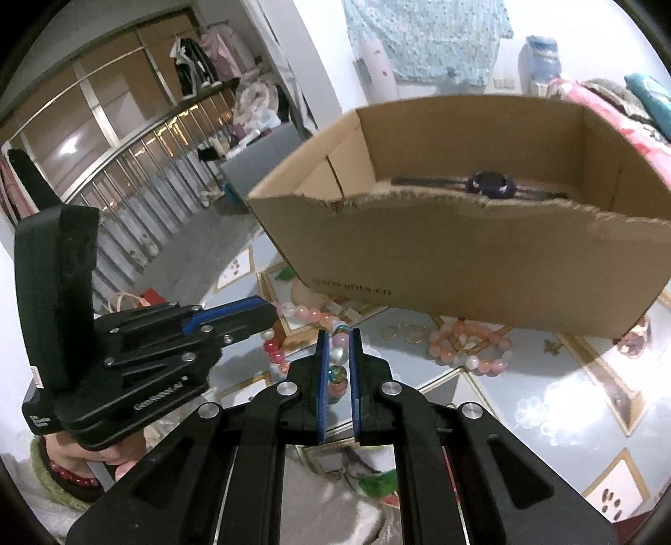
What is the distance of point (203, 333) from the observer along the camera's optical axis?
12.8cm

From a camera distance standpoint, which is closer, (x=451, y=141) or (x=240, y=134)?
(x=451, y=141)

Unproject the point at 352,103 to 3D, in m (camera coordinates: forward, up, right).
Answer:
(1.717, 1.364, 0.071)

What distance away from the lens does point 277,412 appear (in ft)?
0.206

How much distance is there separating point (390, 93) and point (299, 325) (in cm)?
215.5

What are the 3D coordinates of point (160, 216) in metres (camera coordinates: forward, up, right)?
(1.958, 0.568, -1.746)

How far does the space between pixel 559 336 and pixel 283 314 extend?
25.2cm

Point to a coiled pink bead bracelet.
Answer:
(469, 342)

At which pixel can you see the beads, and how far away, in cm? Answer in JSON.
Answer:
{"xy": [338, 356], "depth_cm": 12.6}

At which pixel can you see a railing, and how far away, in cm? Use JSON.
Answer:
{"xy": [146, 168], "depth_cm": 171.4}

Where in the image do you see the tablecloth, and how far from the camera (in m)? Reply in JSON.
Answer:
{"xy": [545, 411], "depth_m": 0.113}

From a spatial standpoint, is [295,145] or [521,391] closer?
[521,391]

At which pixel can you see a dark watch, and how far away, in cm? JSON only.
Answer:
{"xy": [490, 184], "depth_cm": 25.3}

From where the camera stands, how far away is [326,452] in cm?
15.4

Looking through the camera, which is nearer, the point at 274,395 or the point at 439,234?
the point at 274,395

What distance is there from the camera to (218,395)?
0.214 metres

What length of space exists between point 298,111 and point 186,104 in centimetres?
123.8

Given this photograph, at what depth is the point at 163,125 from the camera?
1.679m

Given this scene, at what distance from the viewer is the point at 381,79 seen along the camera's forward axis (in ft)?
5.260

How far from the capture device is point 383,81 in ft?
5.302

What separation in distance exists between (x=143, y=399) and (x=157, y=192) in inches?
102.23

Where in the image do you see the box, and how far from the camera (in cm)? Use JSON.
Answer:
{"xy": [461, 251], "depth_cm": 13.4}

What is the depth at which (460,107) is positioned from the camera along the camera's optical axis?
242 mm
